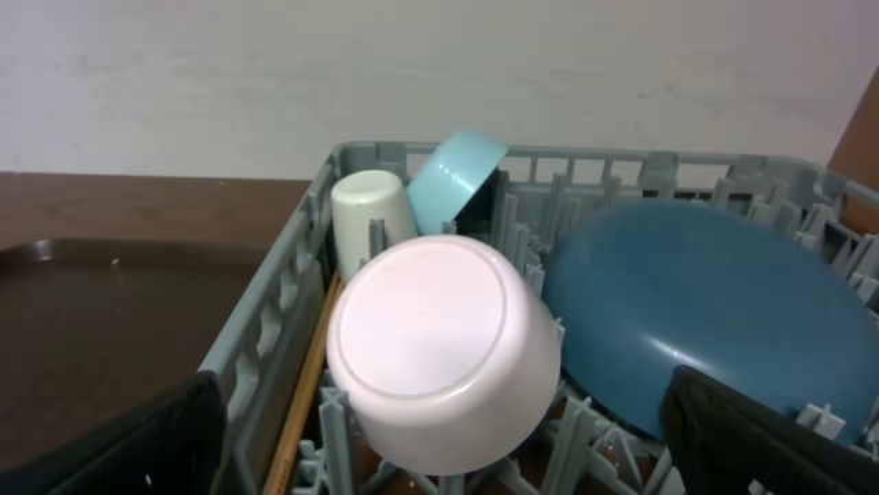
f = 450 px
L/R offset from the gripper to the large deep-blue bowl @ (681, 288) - right by 14.4 cm
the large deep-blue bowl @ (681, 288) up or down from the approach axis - down
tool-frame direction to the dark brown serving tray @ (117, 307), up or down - down
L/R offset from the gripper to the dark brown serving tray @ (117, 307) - left by 26.8 cm
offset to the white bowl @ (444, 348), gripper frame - right by 0.3 cm, down by 4.2 cm, forward by 7.6 cm
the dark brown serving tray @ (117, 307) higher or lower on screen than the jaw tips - higher
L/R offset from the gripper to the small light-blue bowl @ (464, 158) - right by 2.3 cm
